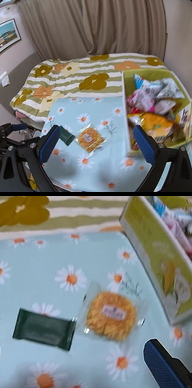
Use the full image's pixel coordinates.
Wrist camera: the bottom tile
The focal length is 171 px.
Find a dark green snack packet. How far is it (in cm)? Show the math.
Position in the image: (45, 329)
Endpoints: (16, 322), (73, 336)
Apparent size = √((73 − 16)² + (336 − 322)²) = 59 px
Real size ≈ 9.8 cm
Depth = focal length × real size / apparent size = 171 × 9.8 / 59 = 28.4 cm
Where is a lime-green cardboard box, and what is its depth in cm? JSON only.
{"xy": [155, 251], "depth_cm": 32.4}
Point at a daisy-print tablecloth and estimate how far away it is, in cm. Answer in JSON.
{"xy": [45, 260], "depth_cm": 34.2}
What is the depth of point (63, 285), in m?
0.322
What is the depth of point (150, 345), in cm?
9.8
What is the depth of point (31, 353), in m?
0.254
